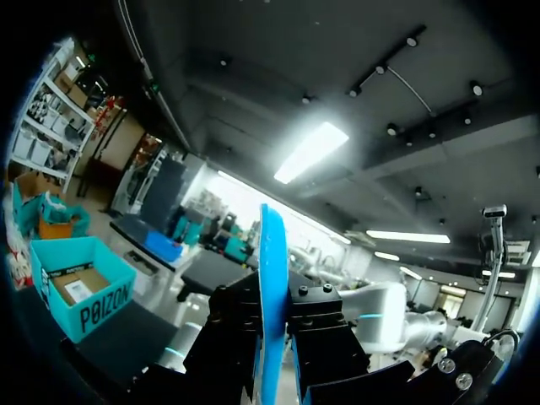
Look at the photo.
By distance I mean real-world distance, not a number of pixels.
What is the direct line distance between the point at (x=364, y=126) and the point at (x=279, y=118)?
~1.35 metres
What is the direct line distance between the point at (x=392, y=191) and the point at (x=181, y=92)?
~4.31 metres
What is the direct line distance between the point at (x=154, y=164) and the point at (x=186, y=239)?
~2.86 metres
